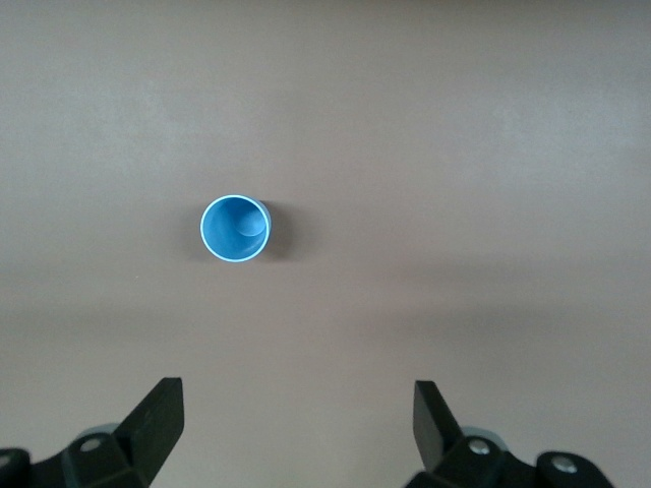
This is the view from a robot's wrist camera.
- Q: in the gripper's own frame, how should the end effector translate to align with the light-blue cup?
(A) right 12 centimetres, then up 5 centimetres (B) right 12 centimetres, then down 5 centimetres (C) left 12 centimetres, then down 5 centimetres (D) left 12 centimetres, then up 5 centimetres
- D
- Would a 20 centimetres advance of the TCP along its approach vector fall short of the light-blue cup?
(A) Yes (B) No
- A
